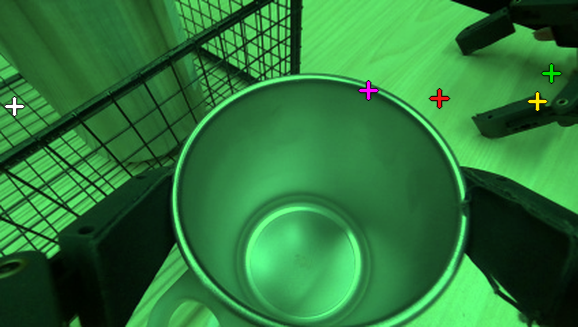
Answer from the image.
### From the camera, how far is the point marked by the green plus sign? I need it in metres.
0.259 m

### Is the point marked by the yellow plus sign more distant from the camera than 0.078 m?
yes

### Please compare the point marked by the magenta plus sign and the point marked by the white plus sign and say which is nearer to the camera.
the point marked by the magenta plus sign

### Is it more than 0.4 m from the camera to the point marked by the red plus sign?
no

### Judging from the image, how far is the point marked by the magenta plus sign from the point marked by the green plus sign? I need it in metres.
0.268 m

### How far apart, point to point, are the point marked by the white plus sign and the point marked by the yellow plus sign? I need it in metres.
0.390 m

